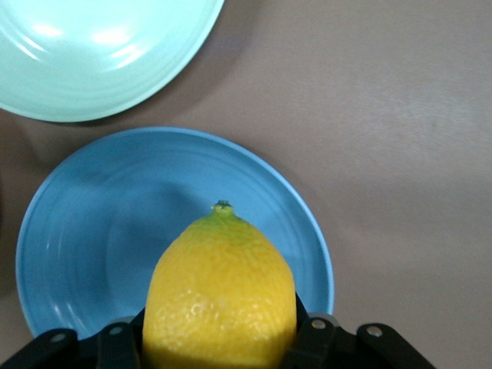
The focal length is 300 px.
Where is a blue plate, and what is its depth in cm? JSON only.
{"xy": [92, 230], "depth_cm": 19.2}
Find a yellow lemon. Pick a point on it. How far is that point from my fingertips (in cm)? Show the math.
Where the fingertips would meet: pixel (228, 294), depth ≈ 16.4 cm
Yellow lemon: pixel (219, 292), depth ≈ 9.6 cm
Ahead = object depth - fingertip depth = 9.6 - 16.4 = -6.8 cm
Right of the fingertips ≈ 0.2 cm
Down from the fingertips ≈ -2.5 cm
Distance = sqrt(ahead^2 + right^2 + down^2) = sqrt((-6.8)^2 + 0.2^2 + (-2.5)^2) = 7.2 cm
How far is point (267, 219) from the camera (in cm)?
18.0
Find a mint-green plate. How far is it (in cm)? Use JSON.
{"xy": [100, 54], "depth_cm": 17.6}
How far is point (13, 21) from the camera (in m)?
0.175
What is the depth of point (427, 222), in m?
0.186
